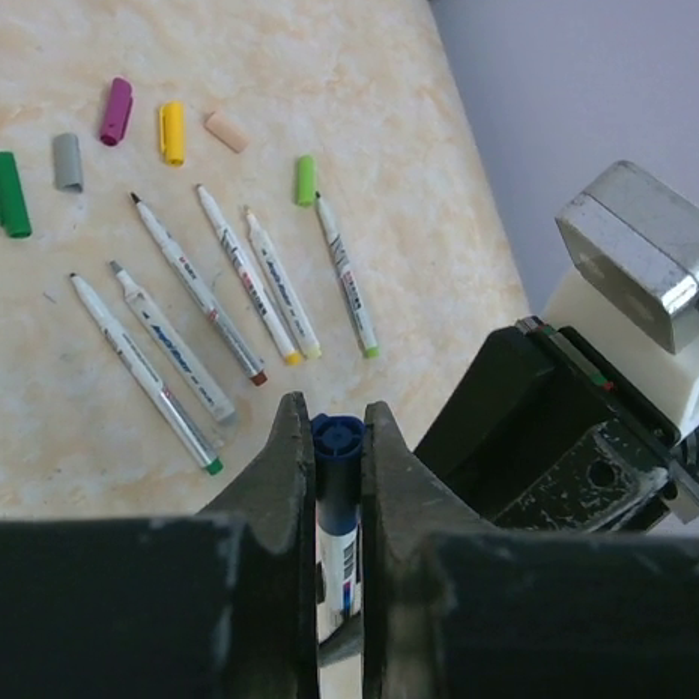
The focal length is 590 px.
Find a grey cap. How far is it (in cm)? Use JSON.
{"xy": [68, 169], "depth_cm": 30.8}
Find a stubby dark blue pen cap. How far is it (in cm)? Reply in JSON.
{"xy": [338, 435], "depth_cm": 11.7}
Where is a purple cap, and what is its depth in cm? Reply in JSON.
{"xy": [121, 90], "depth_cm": 34.3}
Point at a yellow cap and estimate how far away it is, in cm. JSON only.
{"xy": [172, 113], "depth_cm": 36.5}
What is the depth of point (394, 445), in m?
0.110
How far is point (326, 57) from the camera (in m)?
0.517
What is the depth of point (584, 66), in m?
0.643
